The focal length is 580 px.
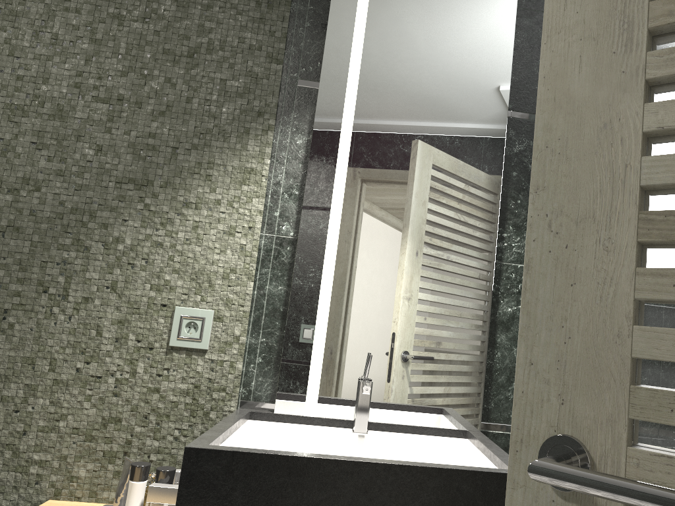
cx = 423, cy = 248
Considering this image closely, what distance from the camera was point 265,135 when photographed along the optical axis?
2008mm

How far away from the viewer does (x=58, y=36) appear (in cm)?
197

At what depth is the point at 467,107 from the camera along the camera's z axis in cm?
206

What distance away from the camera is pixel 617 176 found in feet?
2.25

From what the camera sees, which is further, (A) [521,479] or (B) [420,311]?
(B) [420,311]

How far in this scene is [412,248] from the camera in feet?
6.47

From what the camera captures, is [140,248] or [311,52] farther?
[311,52]

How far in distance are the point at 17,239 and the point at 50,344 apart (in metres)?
0.36

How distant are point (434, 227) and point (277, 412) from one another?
0.80 metres

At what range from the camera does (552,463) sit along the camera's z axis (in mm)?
591

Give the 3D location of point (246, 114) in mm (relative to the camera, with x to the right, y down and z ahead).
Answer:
(-617, -469, 2008)

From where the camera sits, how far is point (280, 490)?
1281 millimetres

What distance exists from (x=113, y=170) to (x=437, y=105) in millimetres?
1124

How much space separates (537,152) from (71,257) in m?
1.72

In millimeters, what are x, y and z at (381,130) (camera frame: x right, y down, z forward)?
(-146, -415, 2015)

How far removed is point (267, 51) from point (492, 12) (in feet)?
2.72

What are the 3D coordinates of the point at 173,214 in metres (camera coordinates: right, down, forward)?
(-0.84, -0.11, 1.93)

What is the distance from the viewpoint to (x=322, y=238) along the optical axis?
6.36 ft

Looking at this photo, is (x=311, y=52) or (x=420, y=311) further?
(x=311, y=52)

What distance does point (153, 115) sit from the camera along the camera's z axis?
1.97m

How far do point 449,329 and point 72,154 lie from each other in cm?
139
